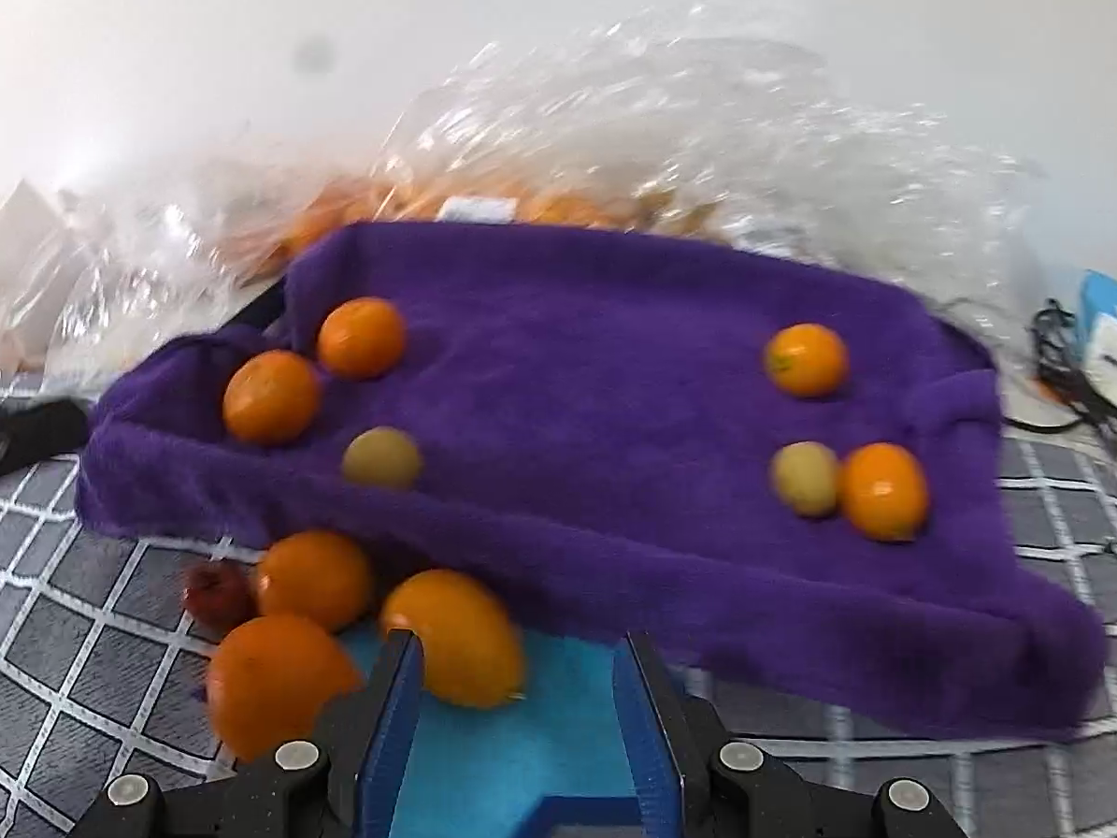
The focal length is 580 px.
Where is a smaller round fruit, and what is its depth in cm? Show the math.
Location: (383, 455)
Opposite edges: (344, 451), (421, 463)
Size in pixels = √((421 − 344)² + (463 − 451)²) = 78 px
True size ≈ 2.6 cm
Distance = focal length × true size / size in pixels = 580 × 2.6 / 78 = 19.3 cm
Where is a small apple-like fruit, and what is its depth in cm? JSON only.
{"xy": [218, 596], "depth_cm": 15.9}
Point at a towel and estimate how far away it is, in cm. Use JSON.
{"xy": [601, 426], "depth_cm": 21.9}
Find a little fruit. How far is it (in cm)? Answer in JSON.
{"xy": [804, 477], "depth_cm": 17.1}
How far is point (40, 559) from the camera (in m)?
0.192
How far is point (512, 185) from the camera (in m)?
0.329
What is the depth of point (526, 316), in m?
0.278
